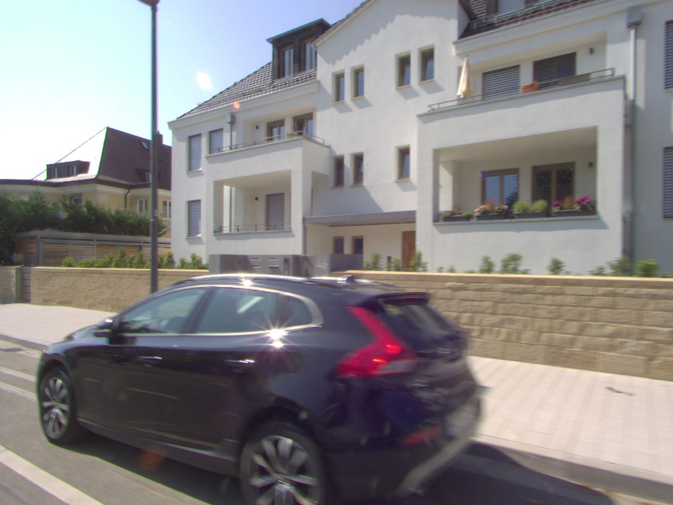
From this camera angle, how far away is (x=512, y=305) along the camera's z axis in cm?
631

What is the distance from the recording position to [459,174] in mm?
13430

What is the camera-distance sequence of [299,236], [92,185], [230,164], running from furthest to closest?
[92,185], [230,164], [299,236]

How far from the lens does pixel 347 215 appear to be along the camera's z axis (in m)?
13.5

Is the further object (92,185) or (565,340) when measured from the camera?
(92,185)

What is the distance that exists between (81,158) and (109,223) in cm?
1684

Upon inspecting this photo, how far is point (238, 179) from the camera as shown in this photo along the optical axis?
17166 millimetres

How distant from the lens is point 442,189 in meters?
13.3

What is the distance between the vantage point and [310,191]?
15.0m

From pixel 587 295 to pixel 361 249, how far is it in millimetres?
12422

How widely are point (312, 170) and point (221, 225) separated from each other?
4888 mm

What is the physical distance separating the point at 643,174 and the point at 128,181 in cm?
3316

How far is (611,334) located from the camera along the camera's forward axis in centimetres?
552

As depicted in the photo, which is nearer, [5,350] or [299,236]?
[5,350]

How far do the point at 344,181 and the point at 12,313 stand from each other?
10.7 meters

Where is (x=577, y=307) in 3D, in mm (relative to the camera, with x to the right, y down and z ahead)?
(3415, 747, 5803)

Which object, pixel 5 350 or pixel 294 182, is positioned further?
pixel 294 182

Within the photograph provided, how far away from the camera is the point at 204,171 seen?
66.6 ft

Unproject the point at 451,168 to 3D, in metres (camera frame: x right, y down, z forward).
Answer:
(3.57, -2.51, 13.13)

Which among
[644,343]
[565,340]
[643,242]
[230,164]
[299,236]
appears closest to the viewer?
[644,343]

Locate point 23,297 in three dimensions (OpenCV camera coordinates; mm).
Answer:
(-12011, 1681, 17360)

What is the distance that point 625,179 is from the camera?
10.3 meters

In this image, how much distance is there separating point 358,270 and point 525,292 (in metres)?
3.28
